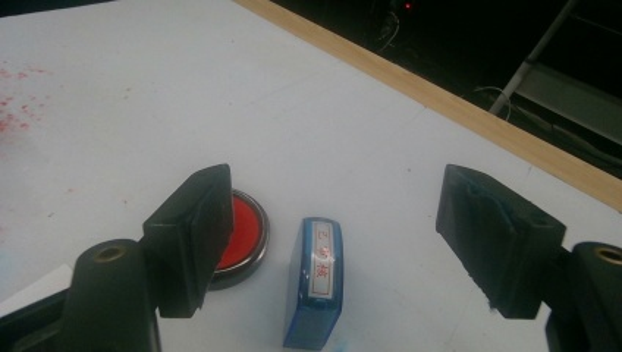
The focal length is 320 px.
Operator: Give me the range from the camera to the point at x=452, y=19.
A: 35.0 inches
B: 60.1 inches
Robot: B
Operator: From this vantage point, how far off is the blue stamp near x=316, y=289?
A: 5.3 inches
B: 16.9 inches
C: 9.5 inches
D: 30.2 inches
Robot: A
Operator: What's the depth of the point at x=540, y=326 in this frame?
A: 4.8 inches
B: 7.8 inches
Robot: B
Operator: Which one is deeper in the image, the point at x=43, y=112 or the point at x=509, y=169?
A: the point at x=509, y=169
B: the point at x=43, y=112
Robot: A
